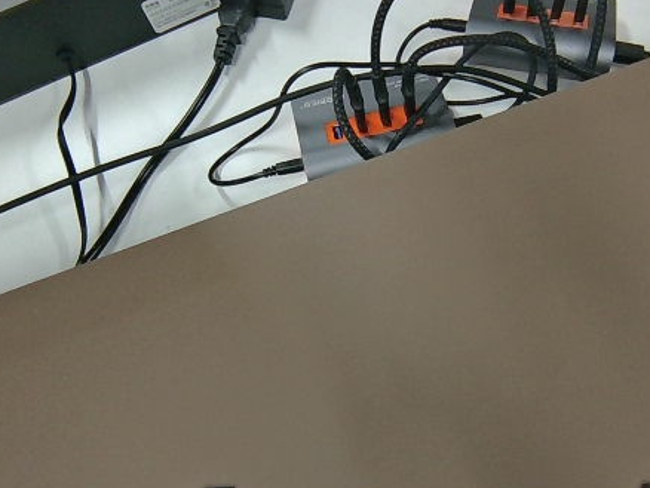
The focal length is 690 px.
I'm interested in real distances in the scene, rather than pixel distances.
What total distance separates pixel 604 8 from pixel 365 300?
0.20 meters

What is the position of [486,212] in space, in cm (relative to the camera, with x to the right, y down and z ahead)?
(7.5, -1.5, 31.9)

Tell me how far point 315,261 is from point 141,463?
114 millimetres

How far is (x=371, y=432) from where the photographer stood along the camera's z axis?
28.6cm

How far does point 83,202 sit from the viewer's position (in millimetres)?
421

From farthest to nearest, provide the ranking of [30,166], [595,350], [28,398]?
[30,166]
[28,398]
[595,350]

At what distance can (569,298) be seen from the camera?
0.30m

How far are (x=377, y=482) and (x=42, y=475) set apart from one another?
142 mm

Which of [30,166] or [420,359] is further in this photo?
[30,166]

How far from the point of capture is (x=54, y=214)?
439 mm

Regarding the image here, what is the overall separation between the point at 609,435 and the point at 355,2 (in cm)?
33.2

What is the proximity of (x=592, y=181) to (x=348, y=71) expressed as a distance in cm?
13.5

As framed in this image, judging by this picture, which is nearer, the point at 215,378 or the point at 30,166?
the point at 215,378

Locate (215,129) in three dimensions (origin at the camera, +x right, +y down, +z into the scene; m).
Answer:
(-0.061, -0.065, 0.399)

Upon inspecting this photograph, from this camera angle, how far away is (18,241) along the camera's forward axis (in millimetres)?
434

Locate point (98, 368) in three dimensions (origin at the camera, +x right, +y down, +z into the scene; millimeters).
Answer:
(-101, 56, 318)

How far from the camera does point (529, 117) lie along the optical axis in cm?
33.6

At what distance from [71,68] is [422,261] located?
28.6 cm

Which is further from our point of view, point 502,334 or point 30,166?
point 30,166

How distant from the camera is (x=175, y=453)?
296 millimetres

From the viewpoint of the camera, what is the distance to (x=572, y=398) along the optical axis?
0.28m

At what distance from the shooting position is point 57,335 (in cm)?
32.7

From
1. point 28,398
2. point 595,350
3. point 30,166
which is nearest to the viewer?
point 595,350
